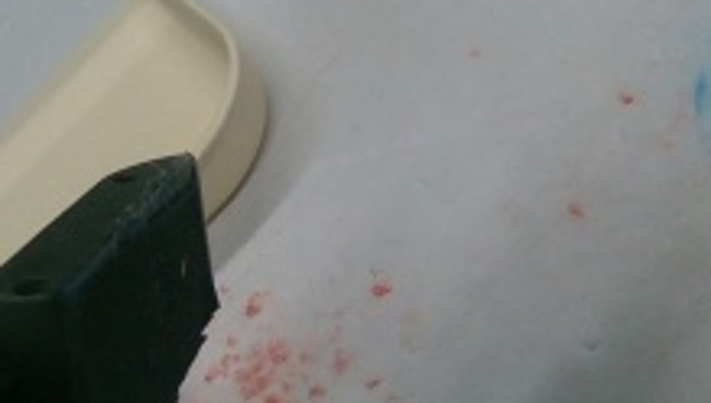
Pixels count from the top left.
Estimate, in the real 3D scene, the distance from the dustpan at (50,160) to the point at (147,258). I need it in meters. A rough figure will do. ~0.15m
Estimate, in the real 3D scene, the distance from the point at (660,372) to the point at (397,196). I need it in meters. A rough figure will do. ~0.07m
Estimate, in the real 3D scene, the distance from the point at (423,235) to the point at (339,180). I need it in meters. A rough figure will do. ~0.03m
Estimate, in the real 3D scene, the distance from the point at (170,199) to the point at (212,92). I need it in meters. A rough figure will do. ~0.12m
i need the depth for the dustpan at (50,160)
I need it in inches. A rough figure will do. Depth: 9in.
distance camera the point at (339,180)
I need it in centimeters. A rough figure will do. 18cm, roughly.
